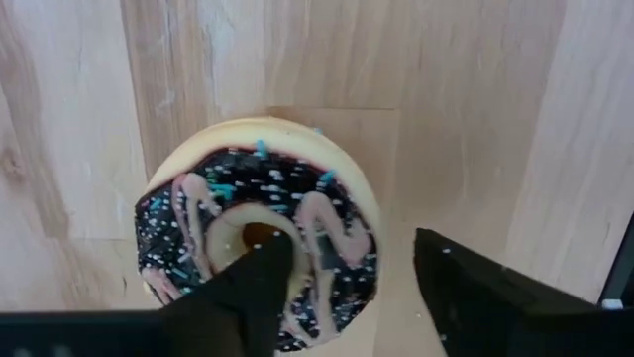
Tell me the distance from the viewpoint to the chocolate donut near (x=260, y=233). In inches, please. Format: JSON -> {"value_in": 4.1}
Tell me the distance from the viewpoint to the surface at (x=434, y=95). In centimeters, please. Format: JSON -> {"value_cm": 11.4}
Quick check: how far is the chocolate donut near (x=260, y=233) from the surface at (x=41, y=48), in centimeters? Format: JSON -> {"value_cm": 10.2}
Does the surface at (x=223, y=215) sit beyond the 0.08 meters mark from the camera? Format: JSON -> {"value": true}
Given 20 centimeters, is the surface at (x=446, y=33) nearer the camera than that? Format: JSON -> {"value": true}
